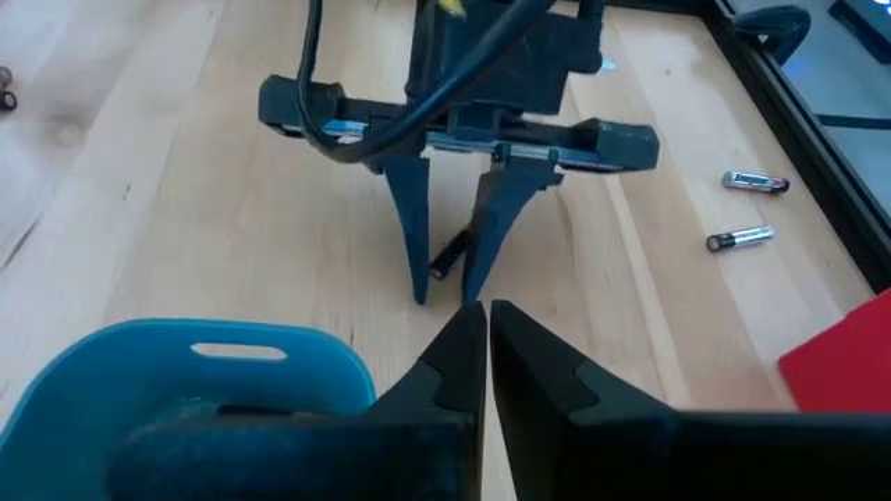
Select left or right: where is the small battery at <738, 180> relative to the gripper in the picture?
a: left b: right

b: right

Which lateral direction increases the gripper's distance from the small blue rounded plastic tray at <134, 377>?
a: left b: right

b: right

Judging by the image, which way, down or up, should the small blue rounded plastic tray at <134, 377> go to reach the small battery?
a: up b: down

a: up

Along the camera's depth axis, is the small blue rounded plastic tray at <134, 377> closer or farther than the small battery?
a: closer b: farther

a: closer

